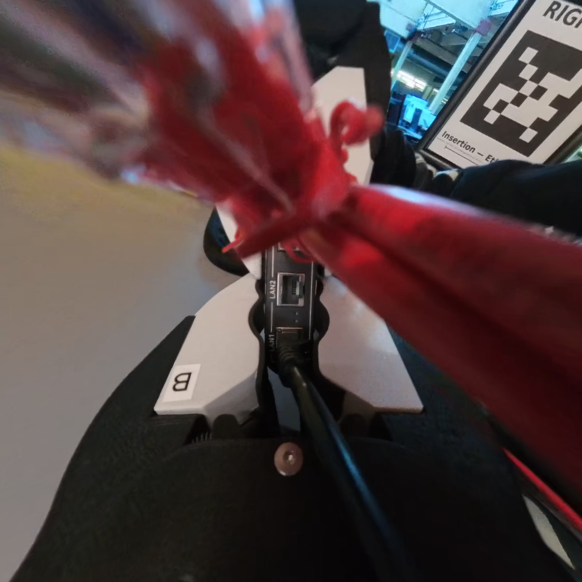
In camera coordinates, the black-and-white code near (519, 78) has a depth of 44.8 centimeters.
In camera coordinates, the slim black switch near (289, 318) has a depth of 10.6 centimeters.
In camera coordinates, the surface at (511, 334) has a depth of 3.5 centimeters.
